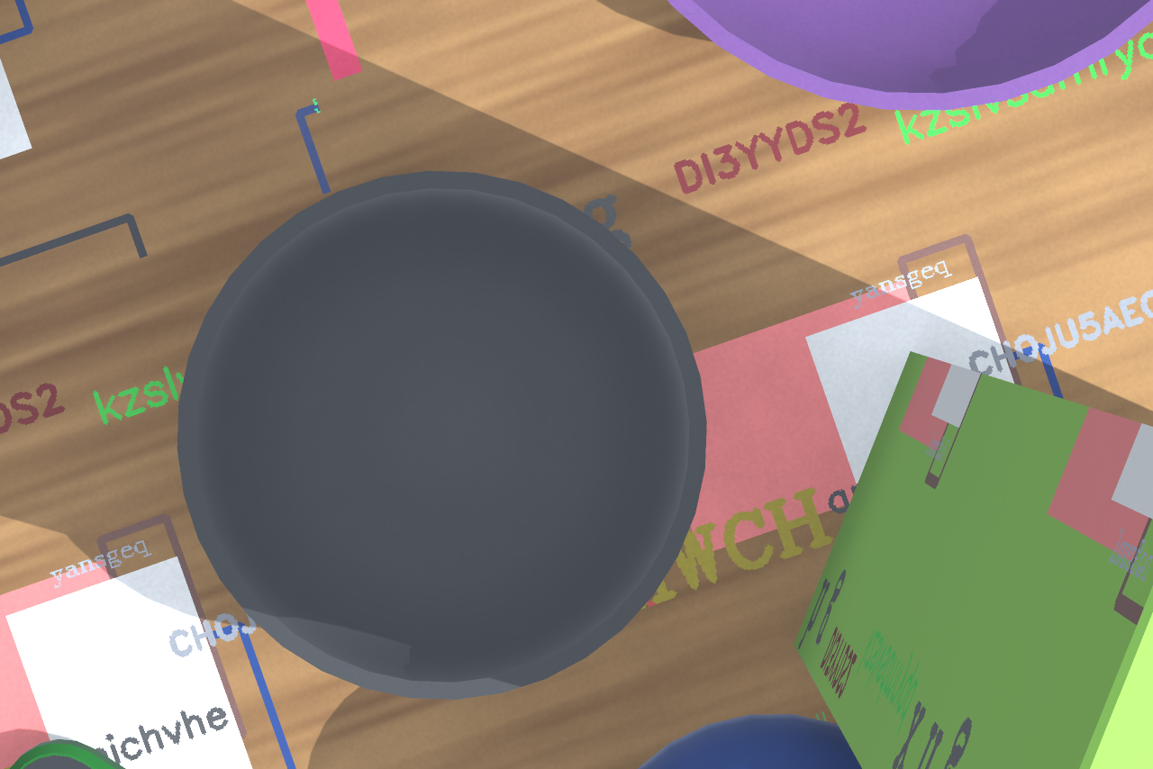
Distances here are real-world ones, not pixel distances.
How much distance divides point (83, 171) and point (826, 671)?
0.167m

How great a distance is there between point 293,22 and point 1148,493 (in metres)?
0.303

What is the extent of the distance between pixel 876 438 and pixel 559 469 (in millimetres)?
57

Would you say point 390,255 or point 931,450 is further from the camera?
point 390,255

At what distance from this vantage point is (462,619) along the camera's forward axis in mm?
617

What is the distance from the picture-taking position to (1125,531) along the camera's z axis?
35.6cm

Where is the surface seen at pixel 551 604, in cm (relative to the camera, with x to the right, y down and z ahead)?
(-0.4, 3.9, 61.4)

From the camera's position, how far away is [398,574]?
622mm

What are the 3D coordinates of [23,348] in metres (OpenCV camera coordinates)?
(-0.100, -0.006, 0.627)

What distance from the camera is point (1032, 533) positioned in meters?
0.413

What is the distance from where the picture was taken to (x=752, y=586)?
62.8 cm

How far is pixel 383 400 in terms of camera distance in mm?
623

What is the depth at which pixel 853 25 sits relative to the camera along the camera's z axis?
612 mm

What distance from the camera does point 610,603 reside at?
60.3 centimetres

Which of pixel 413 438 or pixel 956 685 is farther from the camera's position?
pixel 413 438

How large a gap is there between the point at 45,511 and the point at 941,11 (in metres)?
0.184

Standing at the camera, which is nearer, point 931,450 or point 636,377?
point 931,450
